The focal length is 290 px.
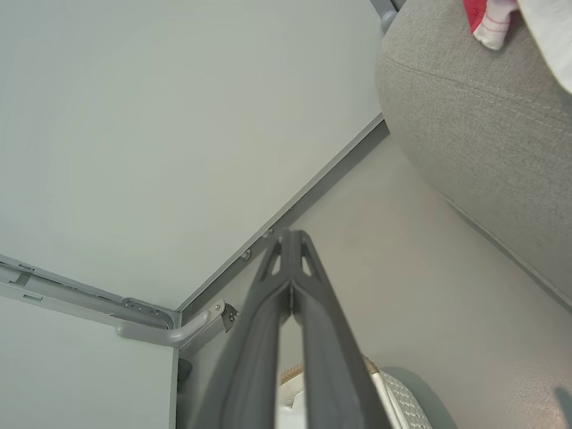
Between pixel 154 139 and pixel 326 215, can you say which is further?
pixel 326 215

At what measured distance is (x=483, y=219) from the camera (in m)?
0.319

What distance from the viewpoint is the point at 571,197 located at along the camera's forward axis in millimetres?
169

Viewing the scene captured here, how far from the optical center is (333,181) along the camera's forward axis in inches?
31.74

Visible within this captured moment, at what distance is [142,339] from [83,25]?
0.701 m

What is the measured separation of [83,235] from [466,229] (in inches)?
32.02

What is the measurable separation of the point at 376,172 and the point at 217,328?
2.017ft

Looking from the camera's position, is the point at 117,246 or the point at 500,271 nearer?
the point at 500,271

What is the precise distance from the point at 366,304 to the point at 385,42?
0.438 metres

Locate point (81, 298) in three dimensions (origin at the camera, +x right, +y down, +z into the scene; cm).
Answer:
(-54.0, 22.3, 75.1)

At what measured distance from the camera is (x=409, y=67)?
287 millimetres

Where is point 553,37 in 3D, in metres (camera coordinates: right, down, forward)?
(0.122, -0.080, 0.128)

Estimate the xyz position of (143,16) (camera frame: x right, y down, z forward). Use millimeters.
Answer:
(-236, -329, 470)

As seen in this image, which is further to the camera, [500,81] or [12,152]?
[12,152]

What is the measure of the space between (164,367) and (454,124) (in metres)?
0.827

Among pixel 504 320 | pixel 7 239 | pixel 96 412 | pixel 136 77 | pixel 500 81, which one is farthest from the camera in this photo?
pixel 7 239

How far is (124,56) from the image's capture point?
497 millimetres

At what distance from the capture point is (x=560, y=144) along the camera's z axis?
166 millimetres

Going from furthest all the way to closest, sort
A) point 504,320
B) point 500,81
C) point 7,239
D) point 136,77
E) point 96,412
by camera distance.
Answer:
point 7,239 → point 96,412 → point 136,77 → point 504,320 → point 500,81

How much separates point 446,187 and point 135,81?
542 millimetres

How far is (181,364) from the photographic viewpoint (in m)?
0.835

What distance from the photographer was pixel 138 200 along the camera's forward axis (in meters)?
0.668

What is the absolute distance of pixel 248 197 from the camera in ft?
2.406
